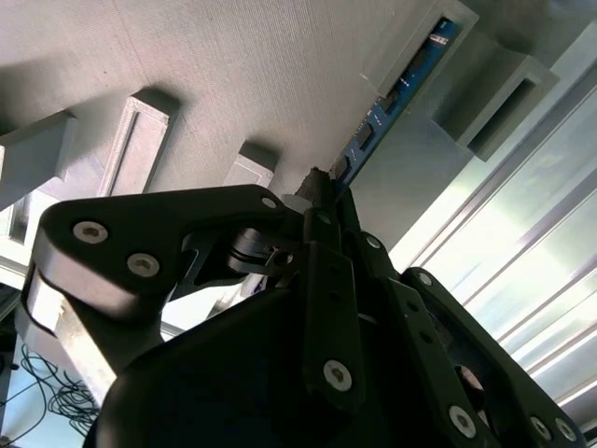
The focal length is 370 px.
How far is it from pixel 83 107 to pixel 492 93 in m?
0.162

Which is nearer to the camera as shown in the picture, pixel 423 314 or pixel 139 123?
pixel 423 314

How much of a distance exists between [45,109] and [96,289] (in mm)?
130

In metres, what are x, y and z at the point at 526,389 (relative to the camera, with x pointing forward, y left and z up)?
(0.088, -0.055, -0.041)

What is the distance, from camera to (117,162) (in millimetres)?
157

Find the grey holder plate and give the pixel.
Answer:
(242,76)

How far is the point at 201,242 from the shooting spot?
9.7 centimetres

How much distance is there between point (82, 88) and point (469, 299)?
0.221m

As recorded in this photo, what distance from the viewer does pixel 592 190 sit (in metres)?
0.172

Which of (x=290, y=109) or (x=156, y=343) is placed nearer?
(x=156, y=343)

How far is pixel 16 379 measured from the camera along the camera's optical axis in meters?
1.488

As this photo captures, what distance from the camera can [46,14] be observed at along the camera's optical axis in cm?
13.9

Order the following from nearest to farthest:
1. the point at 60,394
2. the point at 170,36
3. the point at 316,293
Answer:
the point at 316,293 → the point at 170,36 → the point at 60,394

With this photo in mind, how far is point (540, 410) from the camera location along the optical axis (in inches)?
3.30

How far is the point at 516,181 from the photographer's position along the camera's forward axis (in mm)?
171

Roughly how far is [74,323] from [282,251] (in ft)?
0.188

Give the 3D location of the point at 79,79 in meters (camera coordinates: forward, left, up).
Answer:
(0.151, 0.090, 0.058)

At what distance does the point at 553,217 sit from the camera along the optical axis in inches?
7.10
